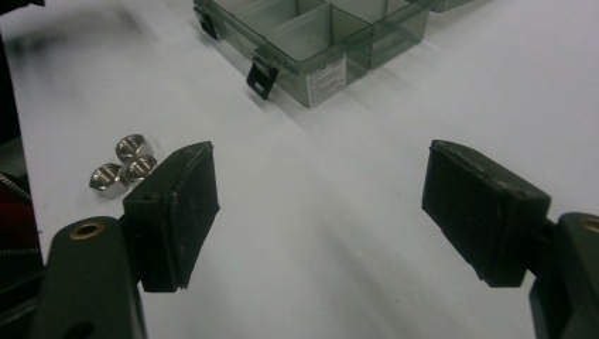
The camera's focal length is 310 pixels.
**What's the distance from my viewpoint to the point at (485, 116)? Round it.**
~20 centimeters.

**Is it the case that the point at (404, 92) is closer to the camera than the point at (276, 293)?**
No.

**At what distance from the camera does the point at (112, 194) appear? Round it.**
~20 centimeters.

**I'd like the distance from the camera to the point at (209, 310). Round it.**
~15 centimeters.

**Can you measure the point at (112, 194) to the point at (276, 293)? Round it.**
~13 centimeters.

